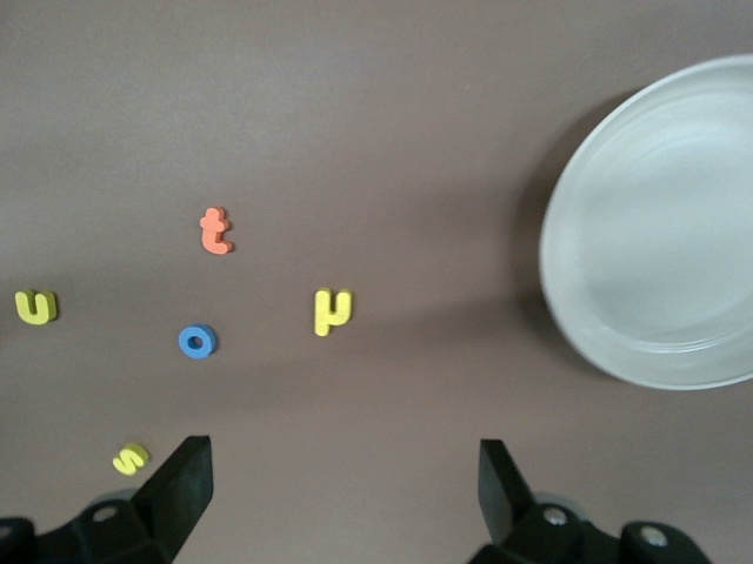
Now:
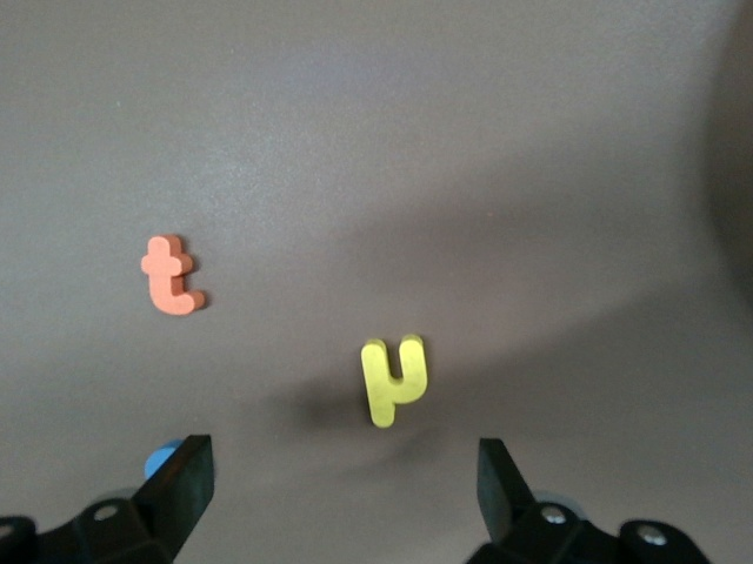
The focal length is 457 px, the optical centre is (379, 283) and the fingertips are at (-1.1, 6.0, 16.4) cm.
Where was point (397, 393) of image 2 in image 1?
[331, 319]
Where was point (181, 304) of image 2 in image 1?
[219, 248]
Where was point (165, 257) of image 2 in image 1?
[215, 220]
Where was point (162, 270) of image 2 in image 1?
[212, 227]
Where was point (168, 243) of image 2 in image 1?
[218, 212]
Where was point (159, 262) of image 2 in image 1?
[210, 222]
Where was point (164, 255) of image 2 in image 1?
[214, 219]
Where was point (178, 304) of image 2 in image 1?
[217, 248]
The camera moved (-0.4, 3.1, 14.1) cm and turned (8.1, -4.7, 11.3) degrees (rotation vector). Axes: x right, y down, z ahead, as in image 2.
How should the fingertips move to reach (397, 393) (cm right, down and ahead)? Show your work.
Match in image 1: (331, 319)
Lens distortion: small, but the shift is too small to rely on once the turn is undone
Depth: about 17.4 cm
Right of the camera = (x - centre x) * depth / focal length = (397 - 379) * 17.4 / 457 = 0.7 cm
Down from the camera = (y - centre y) * depth / focal length = (393 - 283) * 17.4 / 457 = 4.2 cm
From the fingertips = (right, down, depth) - fingertips = (0.7, 4.2, 17.4) - (-1.1, 6.0, 16.4) = (1.8, -1.8, 1.0) cm
If I closed now, would that point be between the fingertips? maybe
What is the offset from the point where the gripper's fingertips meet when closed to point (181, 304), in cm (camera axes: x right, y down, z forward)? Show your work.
Match in image 1: (219, 248)
Lens distortion: small
Without the rotation = (219, 248) rotated by (-8.1, 4.7, -11.3) degrees = (262, 340)
Shift in x = 262 - 181 = 81 px
Pixels from centre = 262 - 379 = -117 px
Depth = (focal length * move right - pixels from centre * move ahead) / shift = (457 * (-0.4) - (-117) * 14.1) / 81 = (-182.8 - (-1649.7)) / 81 = 1466.9 / 81 = 18.1 cm
Right of the camera = (x - centre x) * depth / focal length = (181 - 379) * 18.1 / 457 = -7.8 cm
Down from the camera = (y - centre y) * depth / focal length = (304 - 283) * 18.1 / 457 = 0.8 cm
From the fingertips = (right, down, depth) - fingertips = (-7.8, 0.8, 18.1) - (-1.1, 6.0, 16.4) = (-6.7, -5.2, 1.7) cm
If I closed now, would that point be between the fingertips? no
